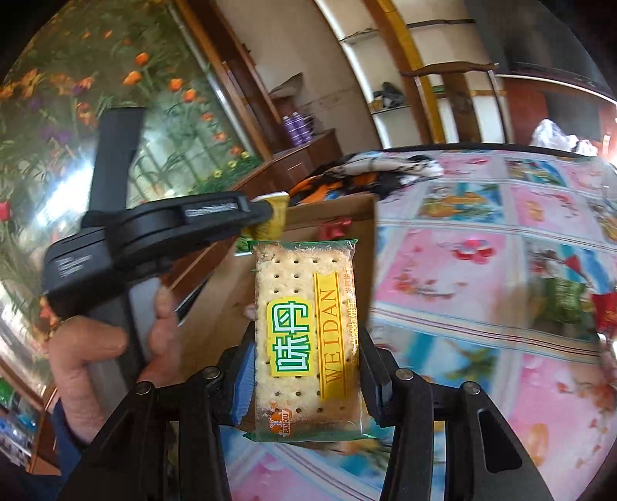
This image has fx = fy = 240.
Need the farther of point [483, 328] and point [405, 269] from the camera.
Point [405, 269].

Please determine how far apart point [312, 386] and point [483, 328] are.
About 5.9 in.

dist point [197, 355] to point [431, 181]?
About 17.3 in.

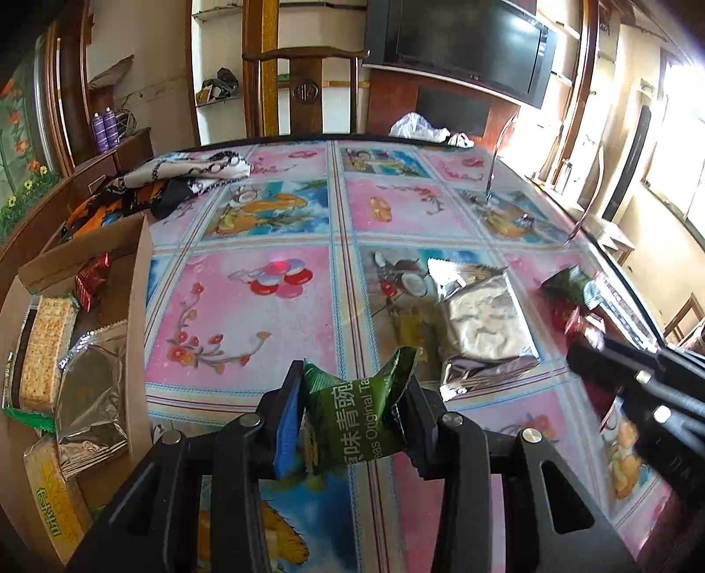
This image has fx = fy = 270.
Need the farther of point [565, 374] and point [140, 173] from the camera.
Point [140, 173].

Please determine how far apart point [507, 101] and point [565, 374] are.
About 75.4 in.

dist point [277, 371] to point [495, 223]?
About 11.1 in.

